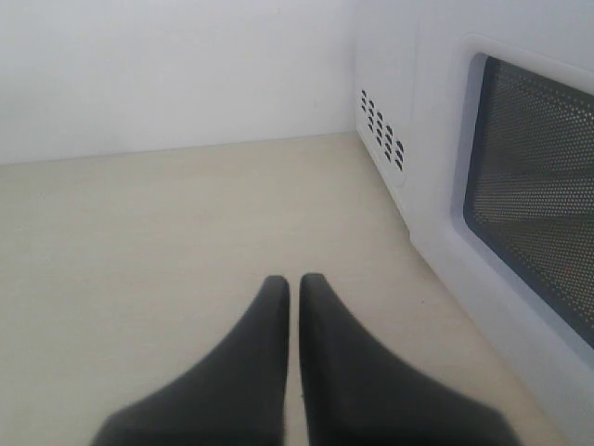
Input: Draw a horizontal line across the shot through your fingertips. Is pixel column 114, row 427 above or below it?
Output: below
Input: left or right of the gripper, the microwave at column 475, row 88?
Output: right
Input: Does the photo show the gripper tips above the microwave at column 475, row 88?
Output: no
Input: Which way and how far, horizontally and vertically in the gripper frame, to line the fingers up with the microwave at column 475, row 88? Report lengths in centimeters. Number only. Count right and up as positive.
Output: (11.6, 3.6)
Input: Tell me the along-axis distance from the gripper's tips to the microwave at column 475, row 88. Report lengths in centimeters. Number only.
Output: 20.5
